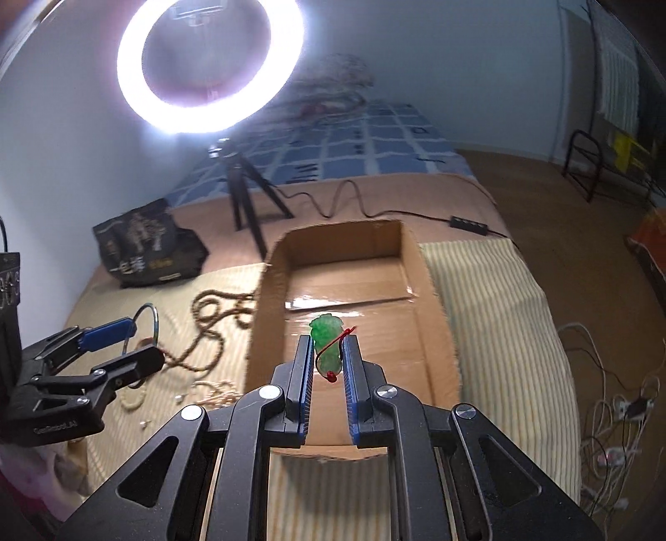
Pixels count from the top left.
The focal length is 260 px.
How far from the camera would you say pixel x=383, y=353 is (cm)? approx. 25.8 centimetres
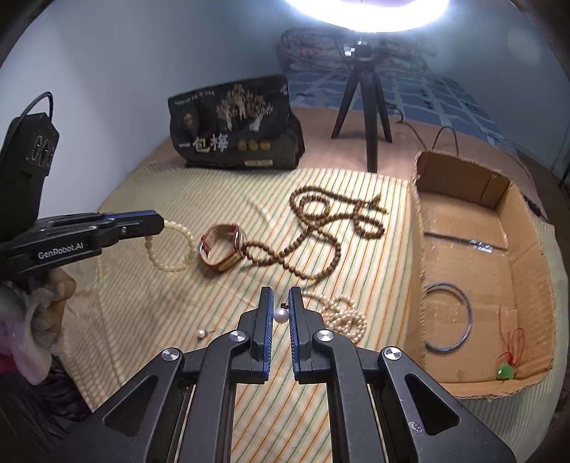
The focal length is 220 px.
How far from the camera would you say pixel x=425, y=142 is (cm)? approx. 33.5 centimetres
